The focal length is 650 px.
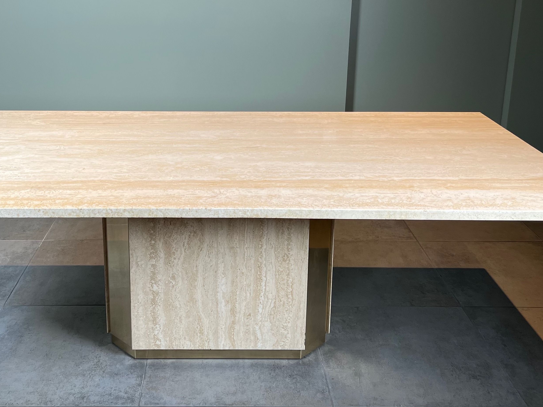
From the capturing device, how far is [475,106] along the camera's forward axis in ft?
14.8

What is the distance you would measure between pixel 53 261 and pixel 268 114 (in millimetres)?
1310

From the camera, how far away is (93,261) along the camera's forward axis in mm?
3173

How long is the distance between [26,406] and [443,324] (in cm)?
162

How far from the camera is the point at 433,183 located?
6.13 feet

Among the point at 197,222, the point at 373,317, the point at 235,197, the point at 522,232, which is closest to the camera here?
the point at 235,197

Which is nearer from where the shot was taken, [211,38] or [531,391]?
[531,391]

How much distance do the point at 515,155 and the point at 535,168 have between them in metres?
0.17

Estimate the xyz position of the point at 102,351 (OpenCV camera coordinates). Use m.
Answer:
(-0.63, 0.55, 2.37)

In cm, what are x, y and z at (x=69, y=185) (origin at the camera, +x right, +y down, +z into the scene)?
(-55, -5, 175)

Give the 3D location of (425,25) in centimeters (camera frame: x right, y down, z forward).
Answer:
(100, -116, 432)

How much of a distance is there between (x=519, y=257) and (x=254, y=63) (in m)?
1.99

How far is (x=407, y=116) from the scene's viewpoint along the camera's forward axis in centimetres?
281

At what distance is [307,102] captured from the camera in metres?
4.35

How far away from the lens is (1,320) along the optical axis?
101 inches

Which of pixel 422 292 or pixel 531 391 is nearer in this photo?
pixel 531 391

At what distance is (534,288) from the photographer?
304 centimetres

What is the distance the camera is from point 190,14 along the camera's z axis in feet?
13.5

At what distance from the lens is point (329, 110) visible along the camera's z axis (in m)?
4.34

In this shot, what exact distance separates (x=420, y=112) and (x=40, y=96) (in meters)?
2.51

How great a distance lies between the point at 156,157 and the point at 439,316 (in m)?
1.40

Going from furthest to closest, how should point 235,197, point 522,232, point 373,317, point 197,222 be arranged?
point 522,232 → point 373,317 → point 197,222 → point 235,197

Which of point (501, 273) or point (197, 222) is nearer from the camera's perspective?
point (197, 222)
